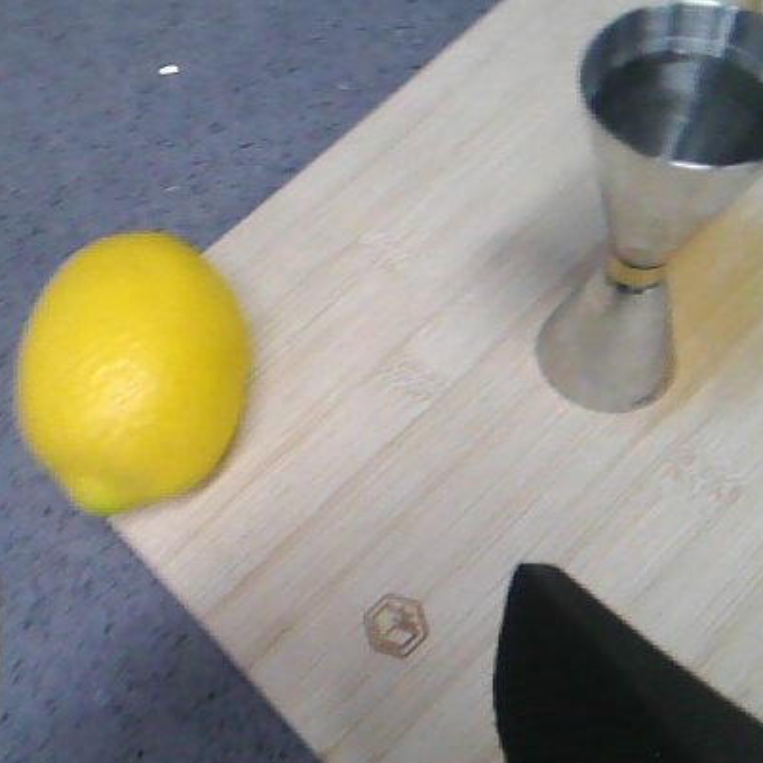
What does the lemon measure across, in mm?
roughly 67 mm
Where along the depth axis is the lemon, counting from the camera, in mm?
roughly 245 mm
